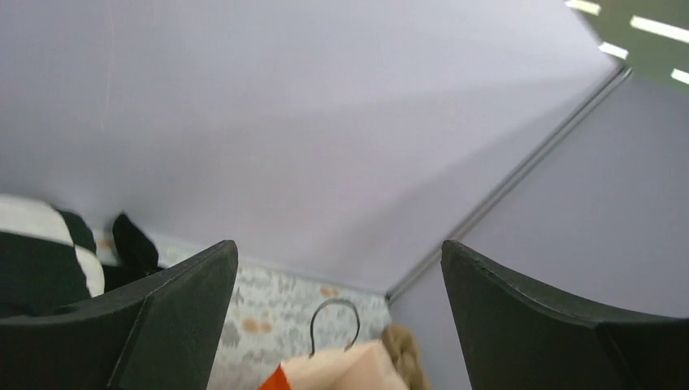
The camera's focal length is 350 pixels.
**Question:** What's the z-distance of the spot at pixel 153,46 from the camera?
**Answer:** 57.7 centimeters.

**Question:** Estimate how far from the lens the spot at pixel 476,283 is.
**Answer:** Close to 11.1 centimeters.

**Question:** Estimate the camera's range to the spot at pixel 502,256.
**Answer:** 99.2 centimeters from the camera.

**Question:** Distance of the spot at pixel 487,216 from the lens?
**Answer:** I'd say 106.8 centimeters.

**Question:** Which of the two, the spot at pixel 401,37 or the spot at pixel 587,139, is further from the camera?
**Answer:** It's the spot at pixel 587,139.

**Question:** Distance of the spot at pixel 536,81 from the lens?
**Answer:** I'd estimate 84.4 centimeters.

